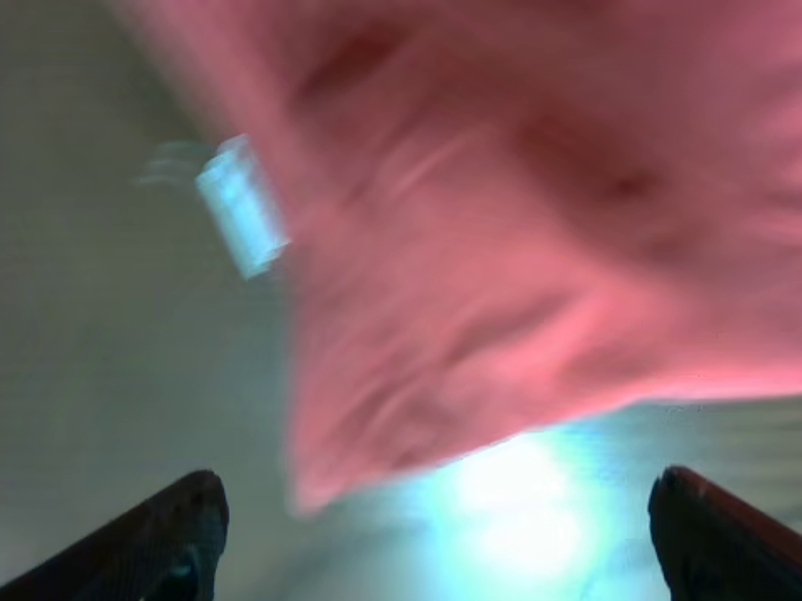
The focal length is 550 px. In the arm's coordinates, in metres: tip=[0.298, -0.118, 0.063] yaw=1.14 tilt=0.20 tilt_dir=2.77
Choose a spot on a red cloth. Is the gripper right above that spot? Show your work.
Red cloth: pixel (607, 187)
Where the gripper would land: (440, 355)
Offset right in the image ≈ 0.045 m
Offset up in the image ≈ 0.050 m
Image right, in the arm's axes = (cos(yaw), sin(yaw)) = (cos(1.14), sin(1.14)) = (0.418, 0.909)
Image up, in the arm's axes = (-sin(yaw), cos(yaw)) = (-0.909, 0.418)
Move = offset right × image right + offset up × image up = 0.045 × (0.418, 0.909) + 0.050 × (-0.909, 0.418) = (-0.027, 0.062) m
New position = tip + move = (0.298, -0.118) + (-0.027, 0.062) = (0.271, -0.056) m
Distance to move = √((-0.027)² + 0.062²) = 0.068 m
Lined up (within 0.02 m)? 0.068 ≥ 0.02, so no
